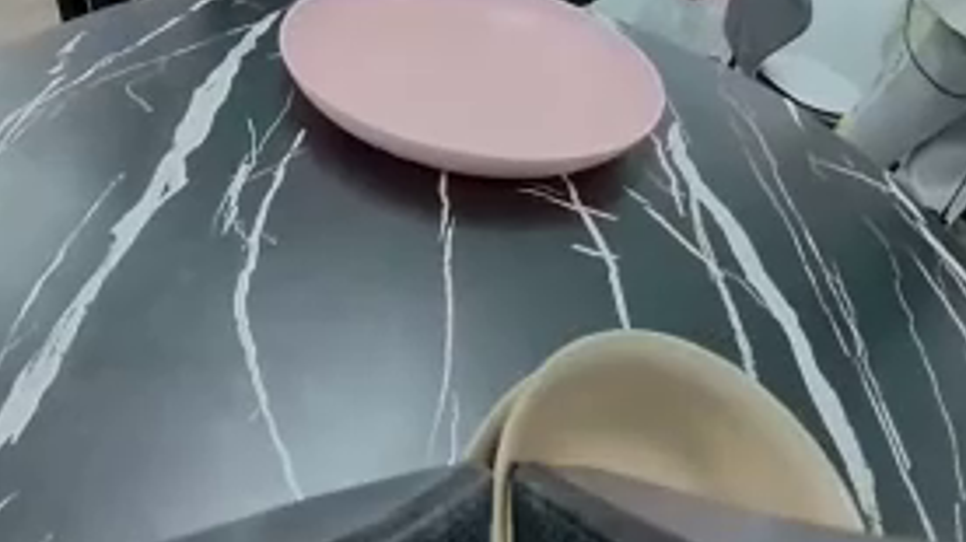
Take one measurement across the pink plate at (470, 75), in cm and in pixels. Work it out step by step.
Real size ≈ 23.6 cm
Edges: (277, 37), (661, 114)
Size in pixels = √((661 − 277)² + (114 − 37)²) = 392 px
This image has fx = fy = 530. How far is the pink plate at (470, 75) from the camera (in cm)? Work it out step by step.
Distance = focal length × real size / size in pixels = 530 × 23.6 / 392 = 31.9 cm
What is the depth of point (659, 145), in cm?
34.7
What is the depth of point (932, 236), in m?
0.35
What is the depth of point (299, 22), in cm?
31.1
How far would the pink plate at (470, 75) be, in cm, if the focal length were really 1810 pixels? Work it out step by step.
Distance = focal length × real size / size in pixels = 1810 × 23.6 / 392 = 109.0 cm
